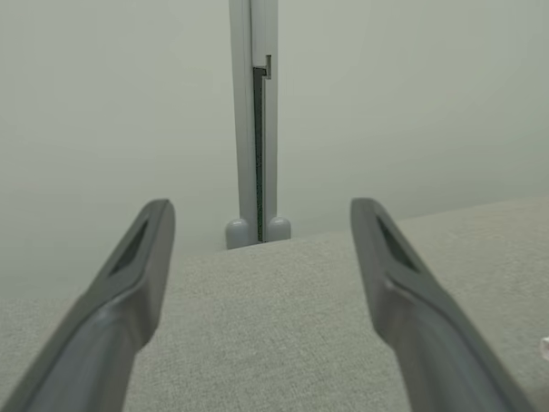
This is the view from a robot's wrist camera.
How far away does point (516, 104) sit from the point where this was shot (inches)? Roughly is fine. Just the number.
31

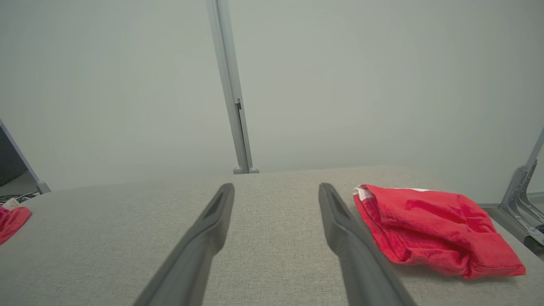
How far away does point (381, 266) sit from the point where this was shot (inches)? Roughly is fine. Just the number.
3

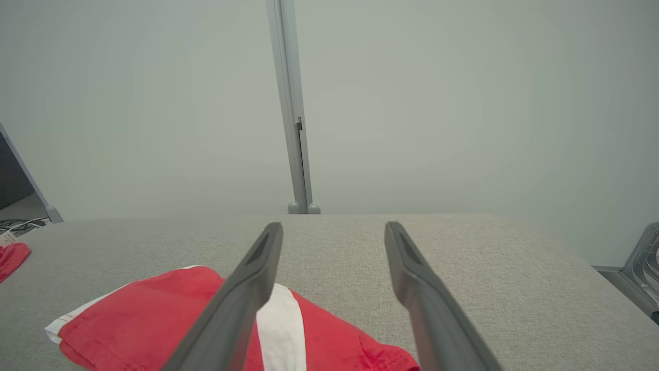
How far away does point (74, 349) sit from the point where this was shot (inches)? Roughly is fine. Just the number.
8

